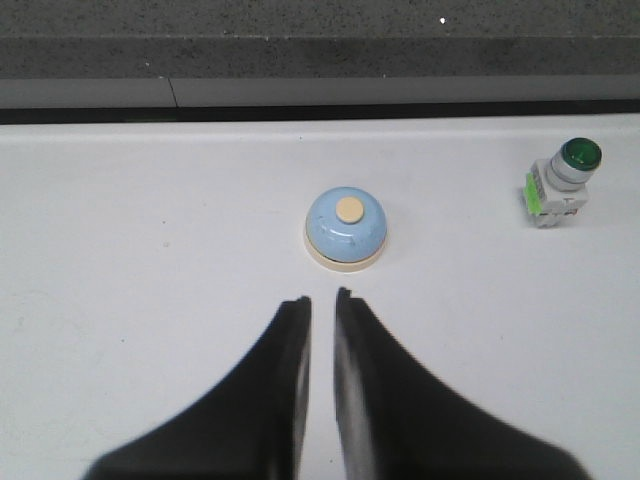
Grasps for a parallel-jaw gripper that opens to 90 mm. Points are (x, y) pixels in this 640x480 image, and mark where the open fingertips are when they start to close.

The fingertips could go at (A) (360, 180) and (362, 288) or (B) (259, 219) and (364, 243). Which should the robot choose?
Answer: A

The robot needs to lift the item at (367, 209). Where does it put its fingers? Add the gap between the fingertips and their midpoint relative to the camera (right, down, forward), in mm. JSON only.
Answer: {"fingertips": [[293, 219], [398, 243]], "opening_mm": 80, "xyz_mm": [18, 8, 365]}

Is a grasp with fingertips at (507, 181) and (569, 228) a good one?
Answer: No

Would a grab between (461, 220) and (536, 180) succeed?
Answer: No

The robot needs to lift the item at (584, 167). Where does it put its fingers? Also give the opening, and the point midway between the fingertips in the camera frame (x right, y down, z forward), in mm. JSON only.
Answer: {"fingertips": [[535, 153], [596, 196]], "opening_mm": 49, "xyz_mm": [170, -31, 346]}

